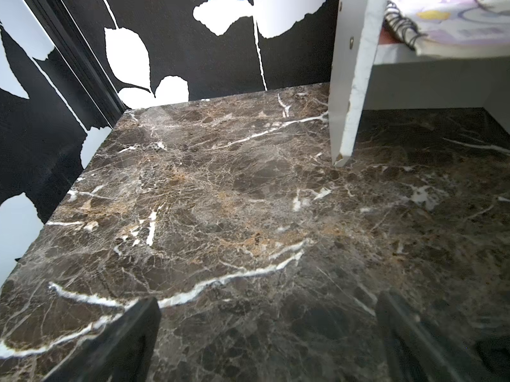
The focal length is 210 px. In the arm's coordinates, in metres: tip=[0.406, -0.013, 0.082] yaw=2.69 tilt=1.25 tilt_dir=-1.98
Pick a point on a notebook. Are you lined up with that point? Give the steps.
Notebook: at (444, 28)
Going straight down, the gripper lands at: (273, 342)
Error right in the picture ≈ 0.109 m
Error up in the picture ≈ 0.110 m
Picture right, in the arm's axes = (cos(yaw), sin(yaw)) = (cos(2.69), sin(2.69)) = (-0.900, 0.436)
Picture up, in the arm's axes = (-sin(yaw), cos(yaw)) = (-0.436, -0.900)
Move = error right × picture right + error up × picture up = 0.109 × (-0.900, 0.436) + 0.110 × (-0.436, -0.900) = (-0.146, -0.051) m
New position = tip + move = (0.406, -0.013) + (-0.146, -0.051) = (0.260, -0.064) m
Length of the move = √((-0.146)² + (-0.051)²) = 0.155 m
Lined up (within 0.02 m)? 0.155 ≥ 0.02, so no
